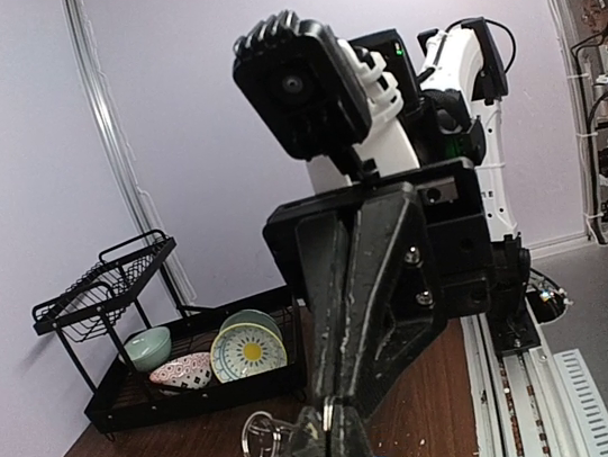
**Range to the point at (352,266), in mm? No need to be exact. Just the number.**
128

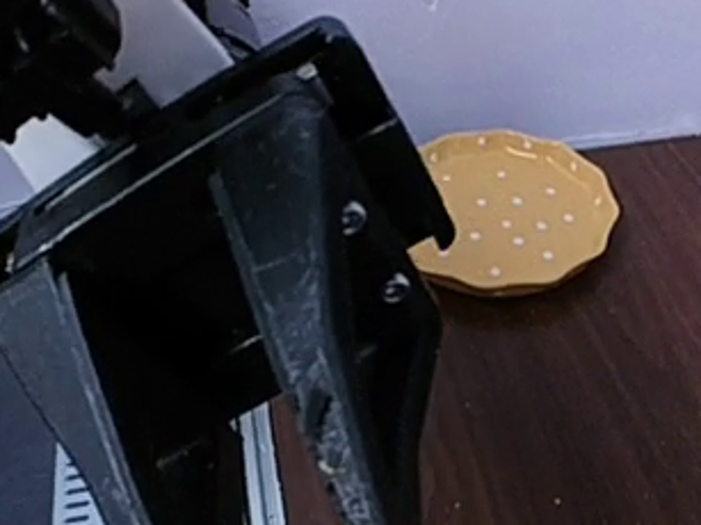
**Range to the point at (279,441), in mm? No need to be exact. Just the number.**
501

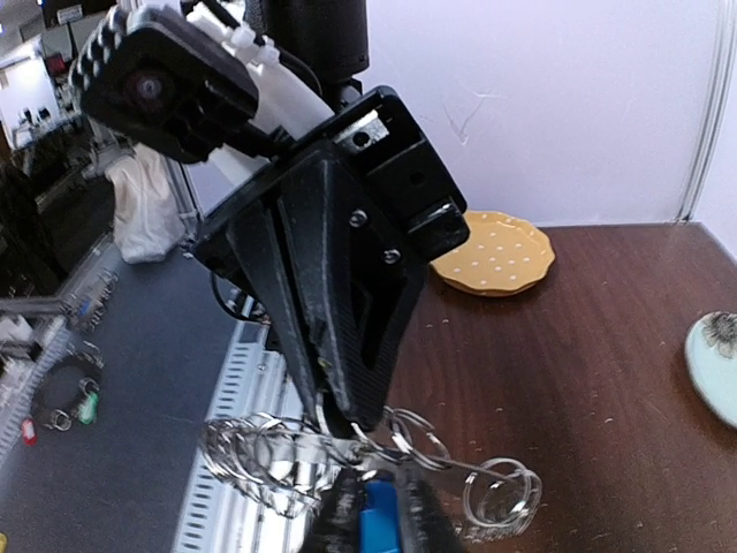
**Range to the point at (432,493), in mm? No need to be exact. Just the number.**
76

